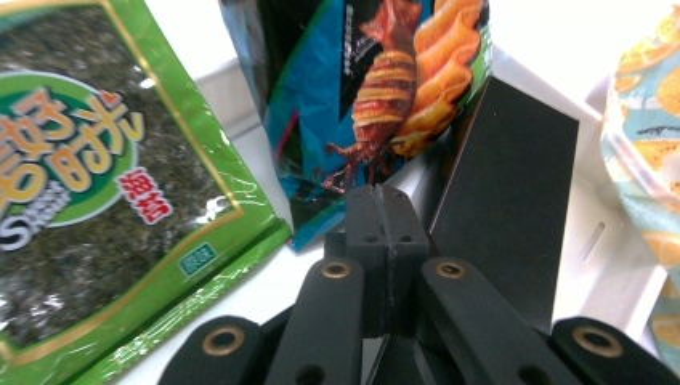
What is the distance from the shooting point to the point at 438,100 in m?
0.16

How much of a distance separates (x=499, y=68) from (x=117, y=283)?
23.9cm

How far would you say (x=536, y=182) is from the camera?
0.434ft

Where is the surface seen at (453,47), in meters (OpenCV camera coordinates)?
(0.049, -0.063, 0.150)

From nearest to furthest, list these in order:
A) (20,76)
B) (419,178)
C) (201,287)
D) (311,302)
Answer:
(311,302) < (20,76) < (201,287) < (419,178)

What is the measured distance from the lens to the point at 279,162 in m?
0.16

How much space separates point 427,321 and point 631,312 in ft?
0.42

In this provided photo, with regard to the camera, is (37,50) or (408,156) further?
(408,156)

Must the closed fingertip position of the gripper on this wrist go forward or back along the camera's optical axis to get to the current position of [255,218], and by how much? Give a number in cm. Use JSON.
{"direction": "forward", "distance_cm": 3.4}

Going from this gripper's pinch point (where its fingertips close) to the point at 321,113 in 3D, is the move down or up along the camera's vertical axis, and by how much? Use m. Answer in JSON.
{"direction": "up", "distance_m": 0.037}

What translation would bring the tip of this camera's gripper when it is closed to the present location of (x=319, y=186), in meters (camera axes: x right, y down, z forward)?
(-0.018, -0.010, 0.035)

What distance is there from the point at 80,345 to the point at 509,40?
13.44 inches

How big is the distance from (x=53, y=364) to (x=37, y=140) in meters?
0.07

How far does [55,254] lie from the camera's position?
114 mm

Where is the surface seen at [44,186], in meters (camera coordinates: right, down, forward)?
(-0.098, -0.002, 0.114)

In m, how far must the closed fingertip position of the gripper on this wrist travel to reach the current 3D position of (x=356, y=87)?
0.05

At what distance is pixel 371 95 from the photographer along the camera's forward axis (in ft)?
0.43

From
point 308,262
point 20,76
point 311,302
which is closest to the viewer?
point 311,302

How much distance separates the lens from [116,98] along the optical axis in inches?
4.89

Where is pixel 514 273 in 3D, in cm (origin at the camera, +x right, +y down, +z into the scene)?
(5.3, 2.5, 10.5)

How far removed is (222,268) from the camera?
14.2cm

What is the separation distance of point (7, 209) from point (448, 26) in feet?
0.56

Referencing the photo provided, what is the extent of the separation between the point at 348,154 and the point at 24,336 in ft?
0.41

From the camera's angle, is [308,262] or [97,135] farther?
[308,262]

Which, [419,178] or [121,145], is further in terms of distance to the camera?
[419,178]

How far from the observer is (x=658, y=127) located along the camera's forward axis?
18.0 cm

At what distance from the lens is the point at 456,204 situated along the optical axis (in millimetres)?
121
